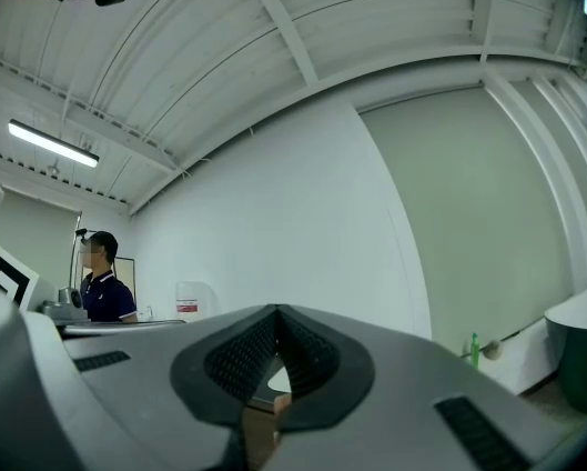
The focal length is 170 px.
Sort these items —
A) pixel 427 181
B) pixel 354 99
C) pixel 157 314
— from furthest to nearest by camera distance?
pixel 157 314
pixel 354 99
pixel 427 181

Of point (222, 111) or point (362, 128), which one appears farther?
point (222, 111)

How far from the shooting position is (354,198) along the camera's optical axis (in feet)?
3.27

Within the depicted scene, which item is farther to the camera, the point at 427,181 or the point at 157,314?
the point at 157,314

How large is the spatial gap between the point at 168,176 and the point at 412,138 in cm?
268.5

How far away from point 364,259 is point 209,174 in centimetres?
173.2

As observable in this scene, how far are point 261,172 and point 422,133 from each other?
132.9 centimetres

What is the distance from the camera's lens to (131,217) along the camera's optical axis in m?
2.47

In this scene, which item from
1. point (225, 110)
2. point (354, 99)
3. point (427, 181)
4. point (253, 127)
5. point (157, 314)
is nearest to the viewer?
point (427, 181)

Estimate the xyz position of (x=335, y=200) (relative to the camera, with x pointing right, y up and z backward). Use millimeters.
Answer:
(271, 219, -1043)

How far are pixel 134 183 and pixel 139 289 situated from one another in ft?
5.69

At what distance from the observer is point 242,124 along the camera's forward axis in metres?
1.34

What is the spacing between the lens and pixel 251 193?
4.386ft

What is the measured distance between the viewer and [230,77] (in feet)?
3.24

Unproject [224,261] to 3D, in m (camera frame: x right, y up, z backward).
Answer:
(-0.572, -0.228, -1.332)

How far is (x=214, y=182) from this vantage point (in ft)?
5.18

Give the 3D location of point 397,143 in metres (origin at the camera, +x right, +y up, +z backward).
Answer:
(0.794, 0.657, -1.045)

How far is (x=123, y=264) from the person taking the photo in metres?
2.09

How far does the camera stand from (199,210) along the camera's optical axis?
1607 millimetres

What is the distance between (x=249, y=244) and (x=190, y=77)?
1527 millimetres

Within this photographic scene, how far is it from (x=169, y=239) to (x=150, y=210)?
3.547 feet

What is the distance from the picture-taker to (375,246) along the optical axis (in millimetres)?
909

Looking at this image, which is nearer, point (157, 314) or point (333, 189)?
point (333, 189)
